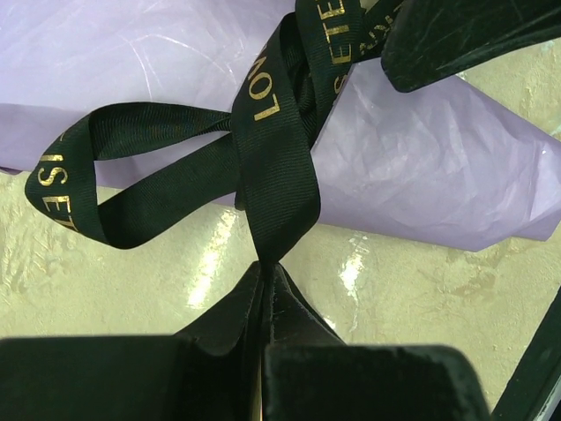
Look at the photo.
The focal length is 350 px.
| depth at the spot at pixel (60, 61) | 129 mm |
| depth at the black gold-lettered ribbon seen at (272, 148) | 112 mm |
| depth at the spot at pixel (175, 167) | 143 mm |
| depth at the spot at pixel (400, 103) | 148 mm |
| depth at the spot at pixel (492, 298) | 204 mm |
